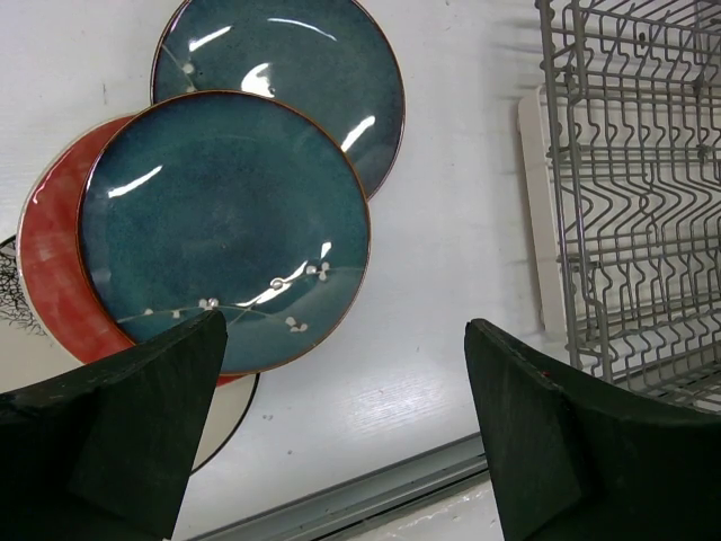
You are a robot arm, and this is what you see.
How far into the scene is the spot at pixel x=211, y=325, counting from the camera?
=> 138 mm
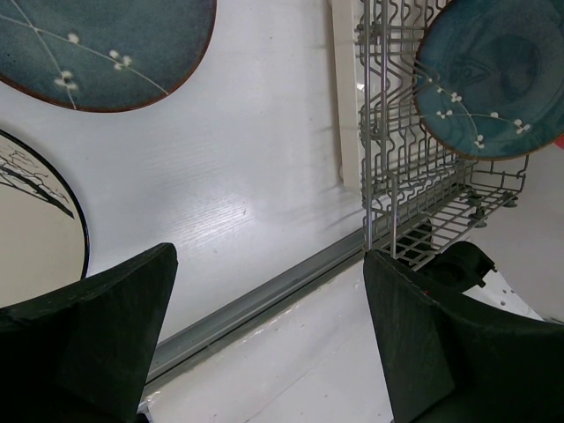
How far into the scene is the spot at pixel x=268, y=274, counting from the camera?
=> 469 mm
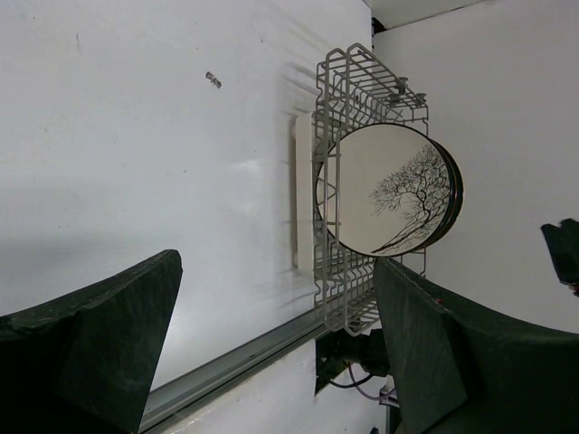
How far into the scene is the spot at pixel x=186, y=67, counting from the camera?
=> 443 mm
